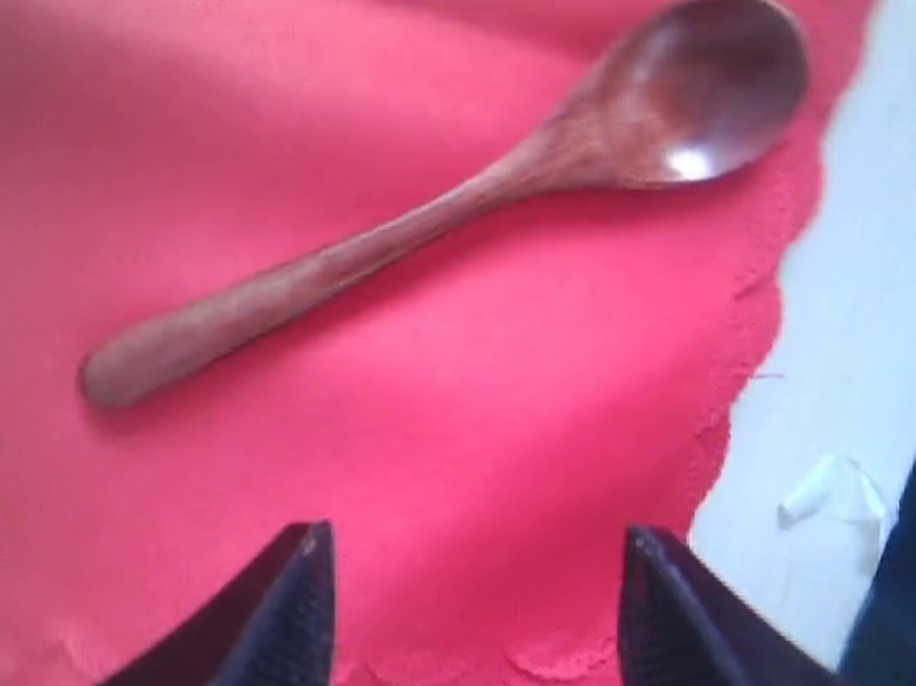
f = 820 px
Operator: Horizontal and vertical move so the jaws point at the spoon (mm)? Roughly is fine.
Robot: Adjust 8 millimeters to the left and 39 millimeters up.
Operator: how far do I still have to push forward to be even with the spoon
Give it in mm. Roughly is fine.
Robot: It's 97 millimeters.
